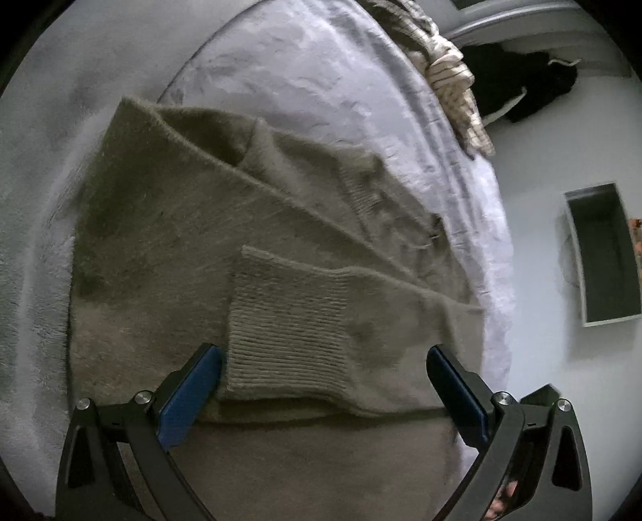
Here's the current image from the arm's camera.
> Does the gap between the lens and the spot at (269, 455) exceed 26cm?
nope
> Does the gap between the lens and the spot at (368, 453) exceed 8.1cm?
yep
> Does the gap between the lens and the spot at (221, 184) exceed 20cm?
nope
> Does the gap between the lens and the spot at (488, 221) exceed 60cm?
nope
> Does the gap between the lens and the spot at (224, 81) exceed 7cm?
yep
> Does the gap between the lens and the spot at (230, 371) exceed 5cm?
yep
